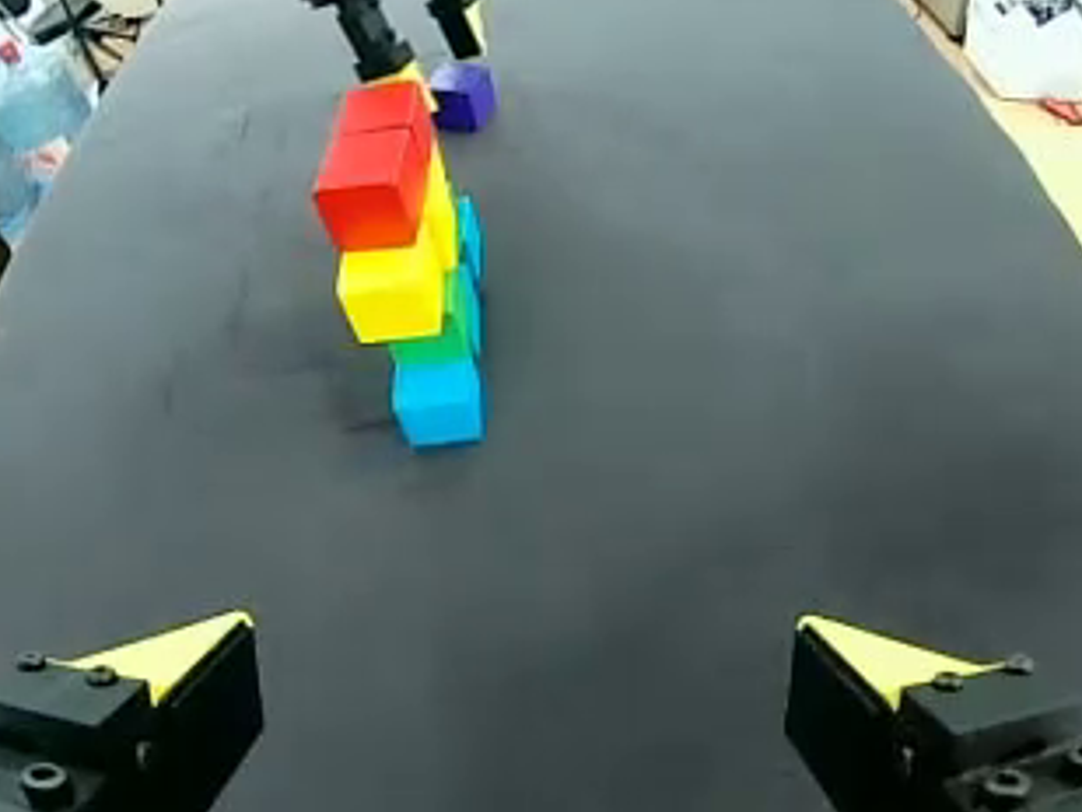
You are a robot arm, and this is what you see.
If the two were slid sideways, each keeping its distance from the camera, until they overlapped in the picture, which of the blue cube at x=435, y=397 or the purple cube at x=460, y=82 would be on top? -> the blue cube
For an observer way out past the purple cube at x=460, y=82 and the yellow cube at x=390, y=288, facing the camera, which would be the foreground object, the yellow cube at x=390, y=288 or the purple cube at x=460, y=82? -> the purple cube
